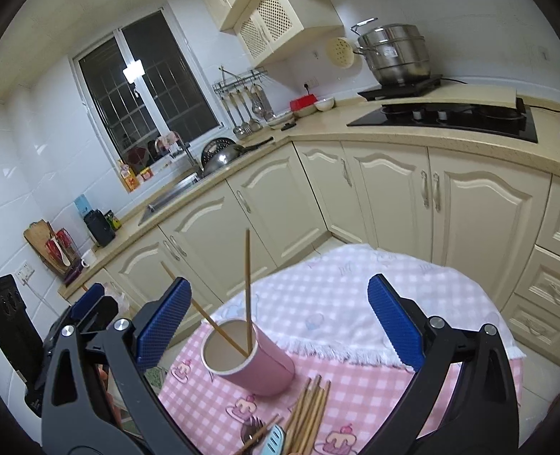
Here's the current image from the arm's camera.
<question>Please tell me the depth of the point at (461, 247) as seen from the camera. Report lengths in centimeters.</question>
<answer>That's 57.5 cm.</answer>
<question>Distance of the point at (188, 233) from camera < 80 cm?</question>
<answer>No.</answer>
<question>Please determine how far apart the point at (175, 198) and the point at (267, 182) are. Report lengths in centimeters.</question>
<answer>Straight line: 51.9 cm.</answer>
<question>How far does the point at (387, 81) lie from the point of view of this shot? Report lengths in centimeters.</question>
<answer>Around 66.5 cm.</answer>
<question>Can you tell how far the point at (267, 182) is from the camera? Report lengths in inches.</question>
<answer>The camera is 47.7 in from the point at (267, 182).</answer>
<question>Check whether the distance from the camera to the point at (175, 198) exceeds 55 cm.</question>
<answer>Yes.</answer>
